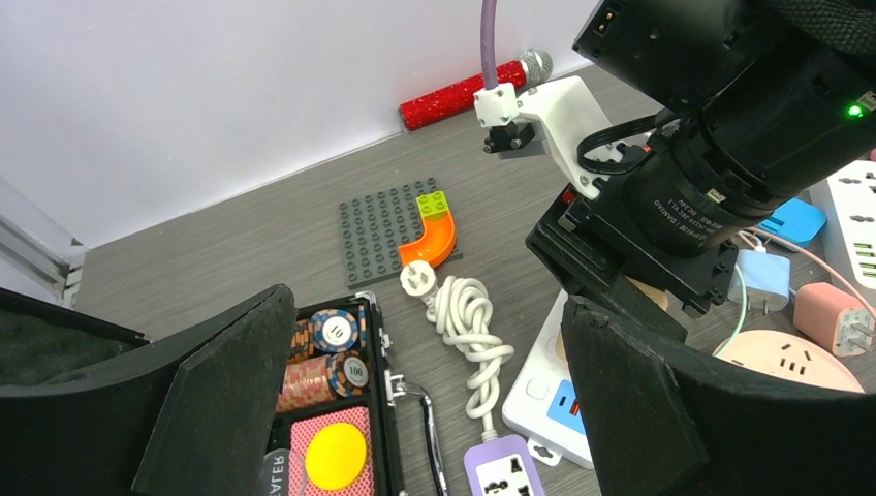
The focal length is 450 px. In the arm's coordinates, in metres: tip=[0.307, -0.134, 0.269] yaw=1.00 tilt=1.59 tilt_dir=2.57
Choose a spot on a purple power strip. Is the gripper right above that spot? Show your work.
Purple power strip: at (506, 446)
Going straight down, the gripper lands at: (484, 480)
Offset right in the image: about 0.018 m
Offset up in the image: about 0.022 m
Image right, in the arm's axes = (cos(yaw), sin(yaw)) = (cos(1.00), sin(1.00)) = (0.540, 0.841)
Image up, in the arm's axes = (-sin(yaw), cos(yaw)) = (-0.841, 0.540)
Move = offset right * image right + offset up * image up = 0.018 * (0.540, 0.841) + 0.022 * (-0.841, 0.540) = (-0.009, 0.027) m
Target = tip + move = (0.307, -0.134) + (-0.009, 0.027) = (0.298, -0.107) m
Distance to move = sqrt((-0.009)^2 + 0.027^2) = 0.028 m
Lined up (within 0.02 m)? 0.028 >= 0.02, so no
